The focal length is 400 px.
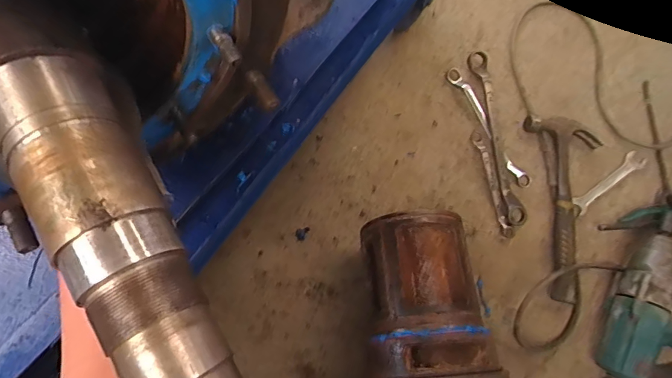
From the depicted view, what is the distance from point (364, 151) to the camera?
0.711 meters

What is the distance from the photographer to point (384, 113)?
731 millimetres

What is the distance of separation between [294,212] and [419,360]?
0.307 metres

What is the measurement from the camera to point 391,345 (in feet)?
1.597

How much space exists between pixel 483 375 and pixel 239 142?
1.275 ft

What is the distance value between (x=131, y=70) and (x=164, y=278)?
0.216 meters

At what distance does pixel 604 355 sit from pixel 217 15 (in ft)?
2.406

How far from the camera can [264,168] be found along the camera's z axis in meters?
0.477

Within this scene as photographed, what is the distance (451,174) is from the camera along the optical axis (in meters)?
0.708

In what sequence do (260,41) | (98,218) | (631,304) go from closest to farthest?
(98,218) → (260,41) → (631,304)

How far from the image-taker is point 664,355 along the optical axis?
27.27 inches

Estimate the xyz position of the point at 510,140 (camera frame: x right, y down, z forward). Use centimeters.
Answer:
(31.8, -8.9, 72.8)

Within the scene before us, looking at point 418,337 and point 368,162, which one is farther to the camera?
point 368,162

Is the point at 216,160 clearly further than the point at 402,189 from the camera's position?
No

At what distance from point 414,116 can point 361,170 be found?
144mm

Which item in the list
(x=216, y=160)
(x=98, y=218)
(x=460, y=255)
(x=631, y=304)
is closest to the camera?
(x=98, y=218)

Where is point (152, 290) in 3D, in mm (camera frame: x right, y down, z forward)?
(-84, 46, 183)

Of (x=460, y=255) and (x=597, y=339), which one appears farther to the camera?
(x=597, y=339)

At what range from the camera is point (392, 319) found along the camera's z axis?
505 mm

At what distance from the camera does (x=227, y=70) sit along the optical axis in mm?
325

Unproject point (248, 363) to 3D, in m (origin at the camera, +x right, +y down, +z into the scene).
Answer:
(-0.140, 0.278, 0.634)

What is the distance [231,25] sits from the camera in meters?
0.281

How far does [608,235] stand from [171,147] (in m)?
0.716
